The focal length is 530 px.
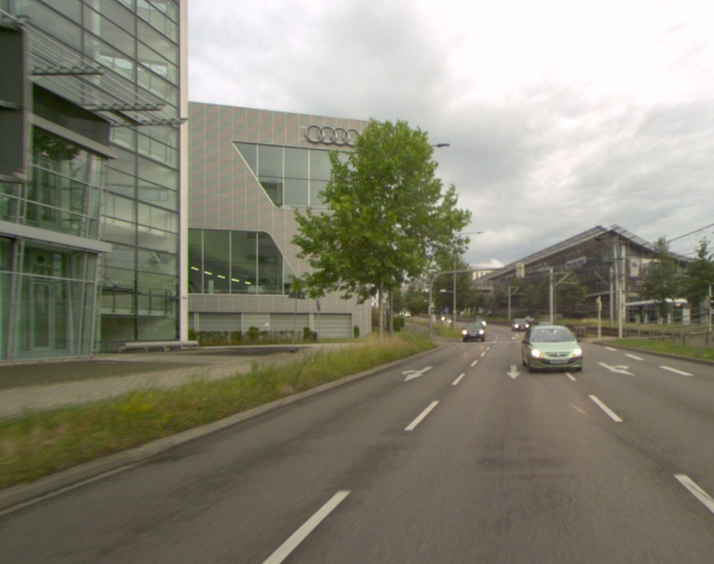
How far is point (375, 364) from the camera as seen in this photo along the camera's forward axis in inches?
758

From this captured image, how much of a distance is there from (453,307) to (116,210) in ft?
127

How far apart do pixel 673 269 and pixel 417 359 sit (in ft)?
194

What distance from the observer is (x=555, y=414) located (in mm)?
9018

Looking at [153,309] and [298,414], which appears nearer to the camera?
[298,414]

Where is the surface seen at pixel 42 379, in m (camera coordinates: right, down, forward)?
(-7.40, 2.54, 15.77)

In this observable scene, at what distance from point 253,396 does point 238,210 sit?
162 ft

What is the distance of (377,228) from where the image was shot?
78.4 ft

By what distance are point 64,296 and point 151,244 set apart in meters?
10.0

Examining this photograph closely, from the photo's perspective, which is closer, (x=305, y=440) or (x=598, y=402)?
(x=305, y=440)

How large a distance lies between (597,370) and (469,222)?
37.3ft

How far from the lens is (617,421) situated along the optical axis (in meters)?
7.99

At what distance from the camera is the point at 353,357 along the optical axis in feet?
64.0

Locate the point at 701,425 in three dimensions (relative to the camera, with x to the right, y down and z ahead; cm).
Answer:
(544, 225, 716)

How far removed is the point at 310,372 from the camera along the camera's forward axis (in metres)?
14.3

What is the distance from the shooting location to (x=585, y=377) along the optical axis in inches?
559

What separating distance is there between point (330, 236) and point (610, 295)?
47159mm

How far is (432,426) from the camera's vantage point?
882 centimetres

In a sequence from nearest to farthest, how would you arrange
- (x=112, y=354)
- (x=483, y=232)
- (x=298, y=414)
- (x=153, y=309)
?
(x=298, y=414), (x=112, y=354), (x=153, y=309), (x=483, y=232)

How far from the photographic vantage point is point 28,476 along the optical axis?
21.8 feet

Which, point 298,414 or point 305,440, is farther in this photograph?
point 298,414

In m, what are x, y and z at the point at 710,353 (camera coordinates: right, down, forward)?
(13.34, 2.59, 17.25)

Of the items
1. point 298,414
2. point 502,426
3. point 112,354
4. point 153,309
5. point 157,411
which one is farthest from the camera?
point 153,309
